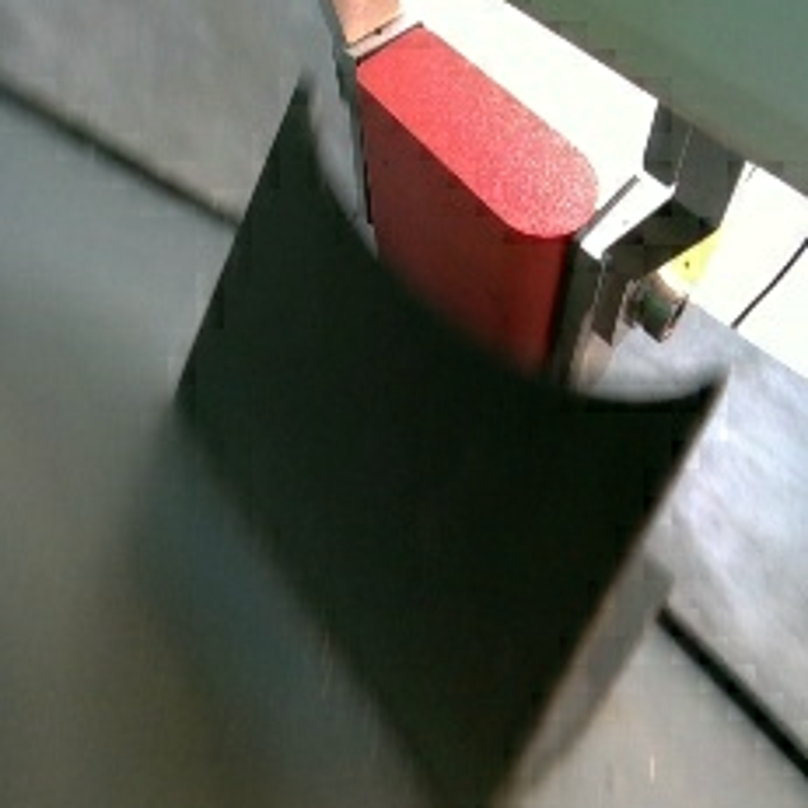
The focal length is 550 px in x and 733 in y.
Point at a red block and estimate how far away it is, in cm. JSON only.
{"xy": [477, 204], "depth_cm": 14.7}
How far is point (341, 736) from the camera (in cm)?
9.9
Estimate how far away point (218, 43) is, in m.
0.382
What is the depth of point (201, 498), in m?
0.127
